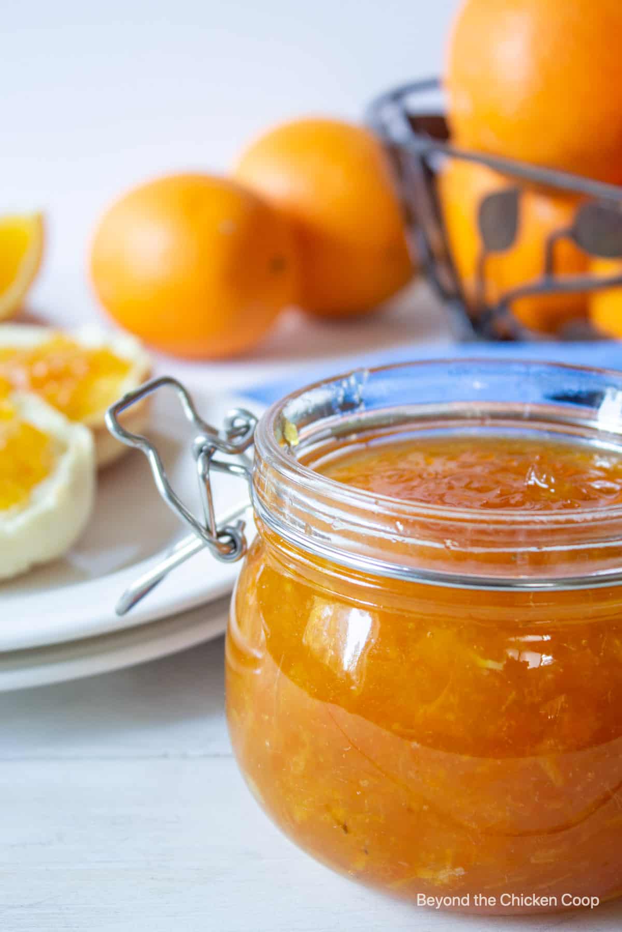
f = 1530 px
What is the distance between the camera and the whole orange located at (195, 265)? It's about 562 millimeters away.
Taking depth into account, what's the distance between the whole orange located at (195, 265) and the spot at (172, 304)? 19 millimeters or so.
Nearer to camera: the metal wire clasp located at (204, 461), or the spot at (332, 237)? the metal wire clasp located at (204, 461)
Which sits closer to the camera, the spot at (239, 129) or the spot at (172, 304), in this frame? Should be the spot at (172, 304).
Camera-to-spot at (621, 401) range? Roughly 349 millimeters from the viewpoint.
